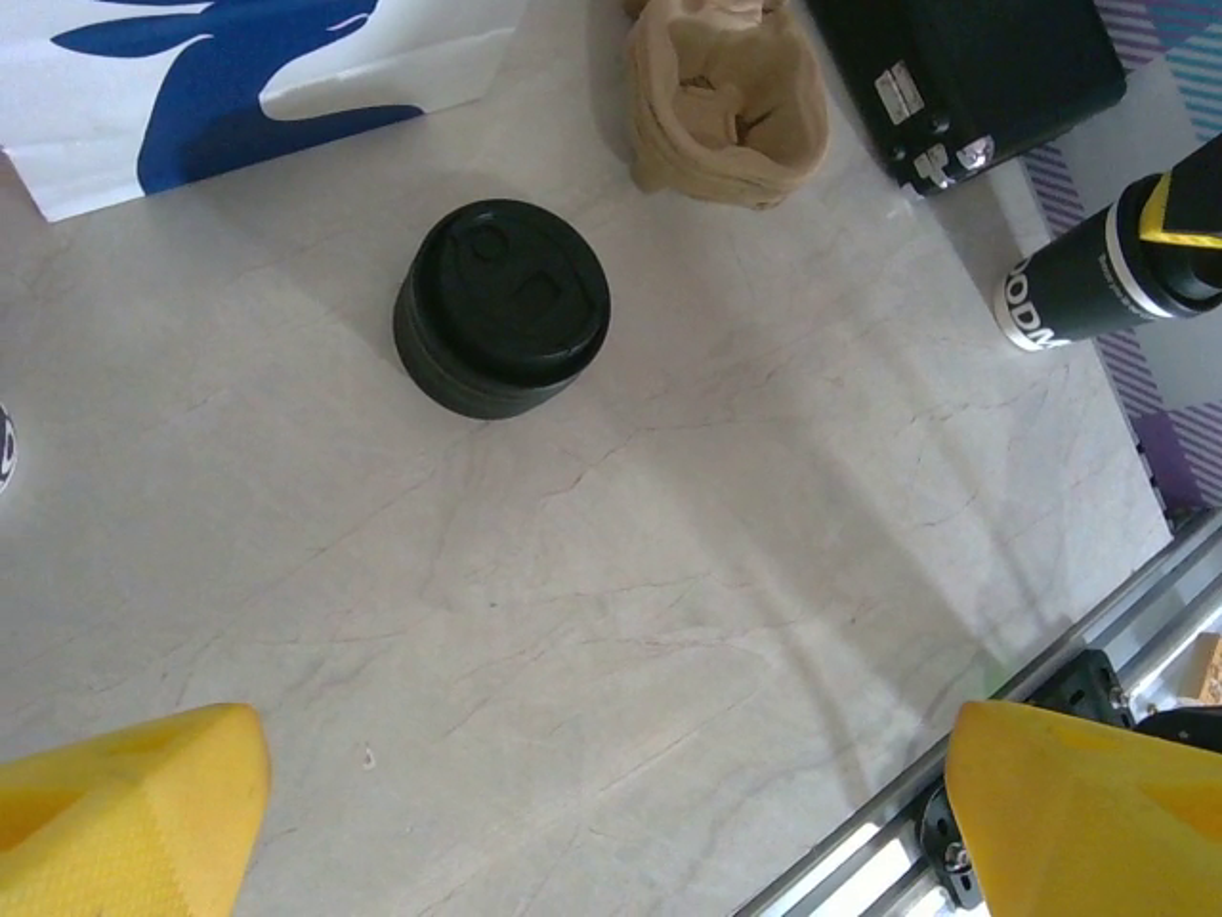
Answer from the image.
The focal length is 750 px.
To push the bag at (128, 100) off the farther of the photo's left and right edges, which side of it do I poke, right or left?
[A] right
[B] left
[B]
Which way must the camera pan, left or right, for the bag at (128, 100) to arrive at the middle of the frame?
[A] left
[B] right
[A]
